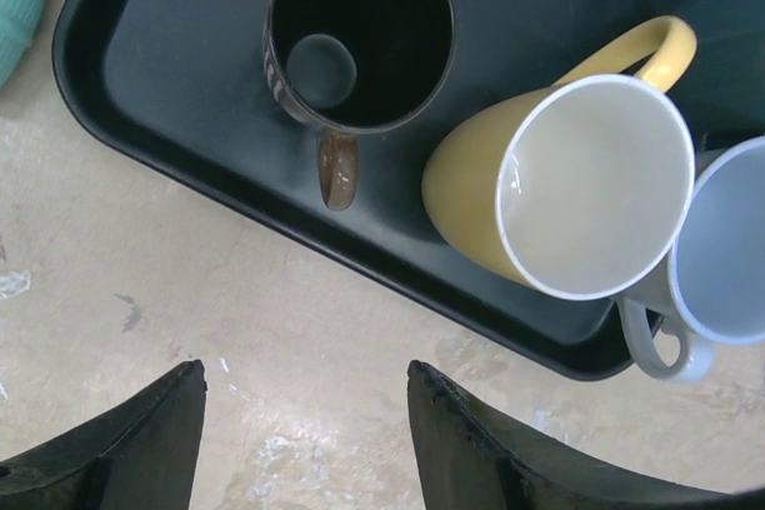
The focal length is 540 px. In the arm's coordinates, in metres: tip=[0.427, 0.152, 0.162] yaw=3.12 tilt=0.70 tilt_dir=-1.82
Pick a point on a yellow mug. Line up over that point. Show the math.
Yellow mug: at (559, 178)
Where the gripper would land: (255, 321)
Gap right in the image ≈ 0.143 m
Gap up in the image ≈ 0.072 m
Image right, in the arm's axes = (cos(yaw), sin(yaw)) = (cos(3.12), sin(3.12)) = (-1.000, 0.022)
Image up, in the arm's axes = (-sin(yaw), cos(yaw)) = (-0.022, -1.000)
Move = gap right * image right + gap up * image up = 0.143 * (-1.000, 0.022) + 0.072 * (-0.022, -1.000) = (-0.145, -0.069) m
New position = tip + move = (0.427, 0.152) + (-0.145, -0.069) = (0.282, 0.083) m
Length of the move = sqrt((-0.145)^2 + (-0.069)^2) = 0.161 m
Already lined up (within 0.02 m)? 0.161 >= 0.02, so no
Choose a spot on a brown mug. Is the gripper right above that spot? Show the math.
Brown mug: at (356, 53)
Where the gripper would land: (255, 321)
Gap right in the image ≈ 0.047 m
Gap up in the image ≈ 0.131 m
Image right, in the arm's axes = (cos(yaw), sin(yaw)) = (cos(3.12), sin(3.12)) = (-1.000, 0.022)
Image up, in the arm's axes = (-sin(yaw), cos(yaw)) = (-0.022, -1.000)
Move = gap right * image right + gap up * image up = 0.047 * (-1.000, 0.022) + 0.131 * (-0.022, -1.000) = (-0.050, -0.130) m
New position = tip + move = (0.427, 0.152) + (-0.050, -0.130) = (0.377, 0.022) m
Length of the move = sqrt((-0.050)^2 + (-0.130)^2) = 0.139 m
Lined up (within 0.02 m)? 0.139 >= 0.02, so no
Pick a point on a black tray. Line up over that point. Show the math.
Black tray: at (158, 69)
Where the gripper would land: (255, 321)
Gap right in the image ≈ -0.046 m
Gap up in the image ≈ 0.123 m
Image right, in the arm's axes = (cos(yaw), sin(yaw)) = (cos(3.12), sin(3.12)) = (-1.000, 0.022)
Image up, in the arm's axes = (-sin(yaw), cos(yaw)) = (-0.022, -1.000)
Move = gap right * image right + gap up * image up = -0.046 * (-1.000, 0.022) + 0.123 * (-0.022, -1.000) = (0.043, -0.124) m
New position = tip + move = (0.427, 0.152) + (0.043, -0.124) = (0.470, 0.028) m
Length of the move = sqrt(0.043^2 + (-0.124)^2) = 0.131 m
Already lined up (within 0.02 m)? 0.131 >= 0.02, so no
